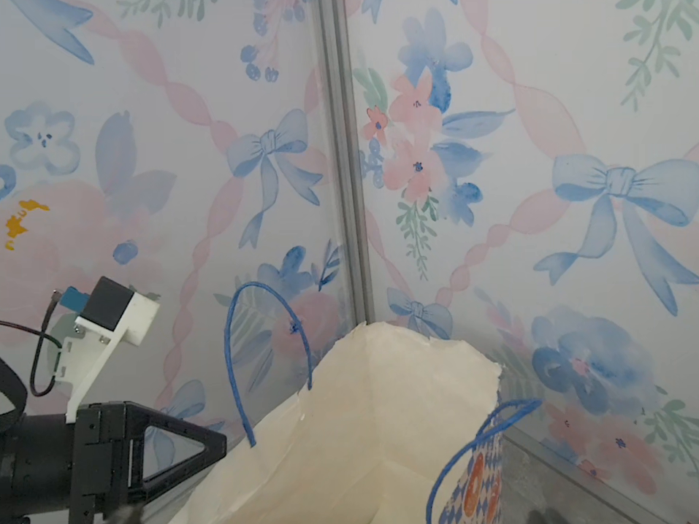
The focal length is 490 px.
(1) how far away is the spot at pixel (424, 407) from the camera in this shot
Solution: I'd say 53.5 cm.
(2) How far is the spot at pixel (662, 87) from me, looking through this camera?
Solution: About 45.2 cm.
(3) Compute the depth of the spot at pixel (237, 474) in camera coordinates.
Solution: Around 40.9 cm.
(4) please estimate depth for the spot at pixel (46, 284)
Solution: Looks like 54.9 cm.
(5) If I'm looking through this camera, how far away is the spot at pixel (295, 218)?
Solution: About 78.8 cm from the camera.
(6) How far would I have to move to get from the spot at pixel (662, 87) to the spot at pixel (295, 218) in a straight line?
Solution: Roughly 51.1 cm in a straight line.
